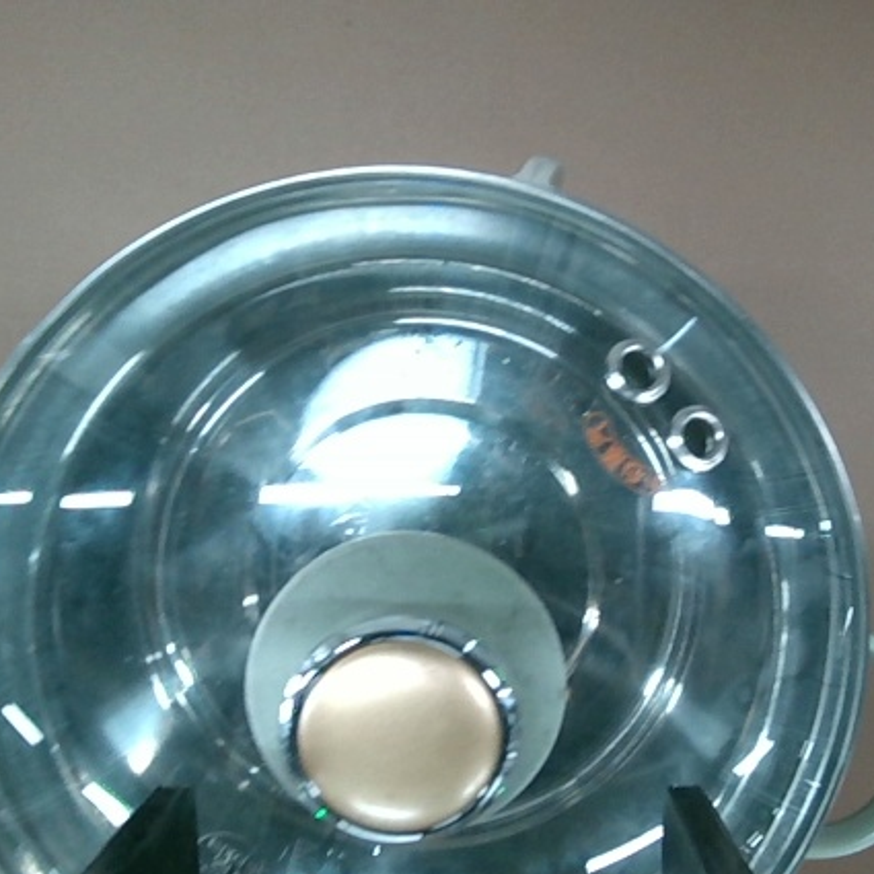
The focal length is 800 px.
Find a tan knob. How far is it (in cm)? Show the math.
Pixel: (399, 724)
Opposite edges: (322, 790), (482, 679)
Size in pixels = sqrt((482 - 322)^2 + (790 - 679)^2) = 195 px
Actual size ≈ 3.6 cm
Distance = focal length * actual size / size in pixels = 800 * 3.6 / 195 = 14.8 cm
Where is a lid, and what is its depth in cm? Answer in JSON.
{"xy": [332, 576], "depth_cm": 16.7}
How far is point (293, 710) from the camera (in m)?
0.146
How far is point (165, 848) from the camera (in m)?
0.135
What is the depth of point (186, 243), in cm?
19.2
